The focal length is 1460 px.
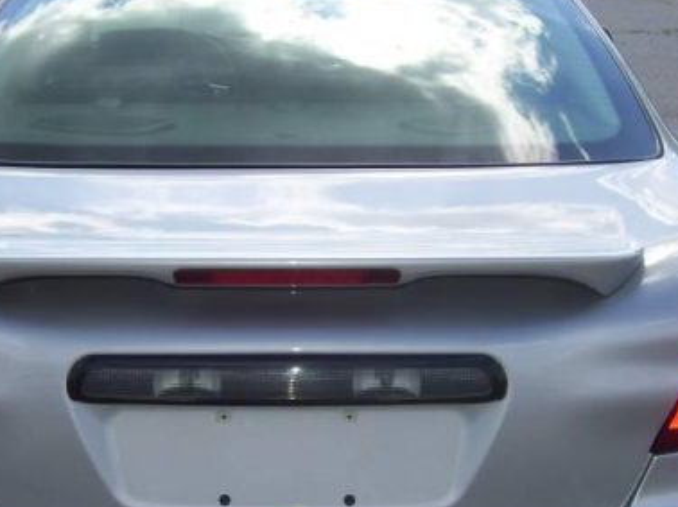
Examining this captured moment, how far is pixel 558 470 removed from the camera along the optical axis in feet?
7.50

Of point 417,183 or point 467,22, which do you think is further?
point 467,22

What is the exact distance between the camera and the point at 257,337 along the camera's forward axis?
87.2 inches

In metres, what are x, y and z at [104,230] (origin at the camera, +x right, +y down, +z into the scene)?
(-0.37, -0.04, 2.33)

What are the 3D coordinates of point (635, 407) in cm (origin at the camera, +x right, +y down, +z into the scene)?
(46, 24, 231)

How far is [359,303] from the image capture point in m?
2.26

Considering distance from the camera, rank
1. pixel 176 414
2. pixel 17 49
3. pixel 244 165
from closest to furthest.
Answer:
pixel 176 414
pixel 244 165
pixel 17 49

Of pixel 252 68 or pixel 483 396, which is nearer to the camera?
pixel 483 396

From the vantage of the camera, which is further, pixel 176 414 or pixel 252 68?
pixel 252 68

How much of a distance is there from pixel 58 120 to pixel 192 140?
1.01 feet

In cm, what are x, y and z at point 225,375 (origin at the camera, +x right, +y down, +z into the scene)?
(-17, 19, 221)

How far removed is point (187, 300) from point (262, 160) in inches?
19.5

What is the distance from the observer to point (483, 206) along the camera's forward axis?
2.45 meters

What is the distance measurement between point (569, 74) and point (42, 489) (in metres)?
1.47

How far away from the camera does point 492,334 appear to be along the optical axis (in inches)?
88.6

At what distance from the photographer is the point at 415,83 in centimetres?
299

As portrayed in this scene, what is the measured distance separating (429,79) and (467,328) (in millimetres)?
893

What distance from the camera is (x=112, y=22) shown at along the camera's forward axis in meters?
3.28

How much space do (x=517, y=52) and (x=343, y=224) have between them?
966 millimetres

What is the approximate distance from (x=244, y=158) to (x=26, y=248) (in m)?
0.55

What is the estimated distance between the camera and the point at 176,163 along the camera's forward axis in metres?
2.65

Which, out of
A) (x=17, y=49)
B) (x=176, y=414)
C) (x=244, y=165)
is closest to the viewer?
(x=176, y=414)

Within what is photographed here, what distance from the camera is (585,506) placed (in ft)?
7.60
